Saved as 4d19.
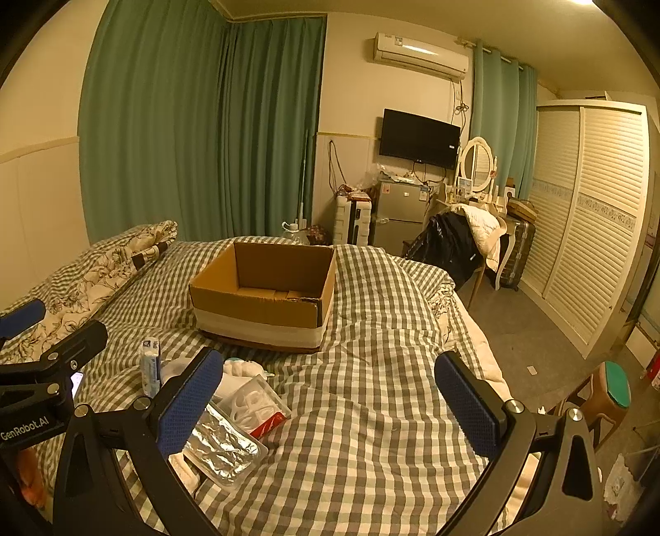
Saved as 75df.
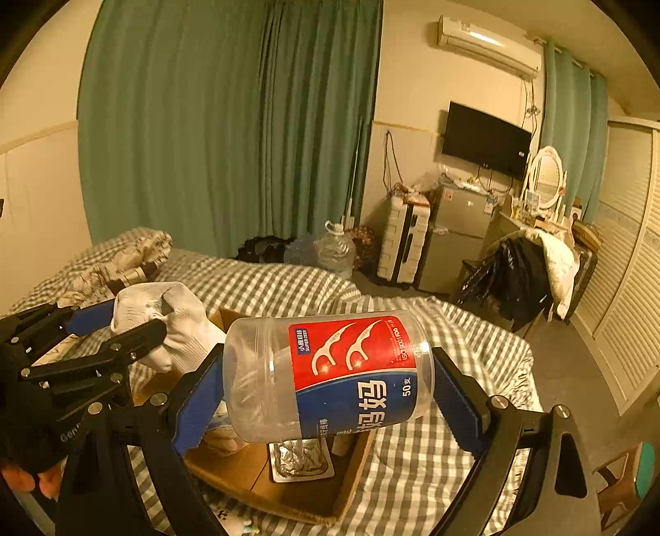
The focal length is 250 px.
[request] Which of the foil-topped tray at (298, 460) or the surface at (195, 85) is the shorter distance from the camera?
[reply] The foil-topped tray at (298, 460)
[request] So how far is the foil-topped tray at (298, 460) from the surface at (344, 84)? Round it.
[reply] About 2.20 metres
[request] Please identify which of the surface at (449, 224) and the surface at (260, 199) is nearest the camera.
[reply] The surface at (449, 224)
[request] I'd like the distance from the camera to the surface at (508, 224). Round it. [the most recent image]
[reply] About 1.47 metres
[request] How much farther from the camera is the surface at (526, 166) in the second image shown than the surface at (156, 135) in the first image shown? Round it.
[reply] 0.33 metres
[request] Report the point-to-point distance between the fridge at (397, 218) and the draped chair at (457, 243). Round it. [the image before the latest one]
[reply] About 0.80 metres
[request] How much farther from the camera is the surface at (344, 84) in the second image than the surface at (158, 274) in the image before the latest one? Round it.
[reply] 1.03 metres
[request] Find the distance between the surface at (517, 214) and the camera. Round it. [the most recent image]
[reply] About 1.47 metres
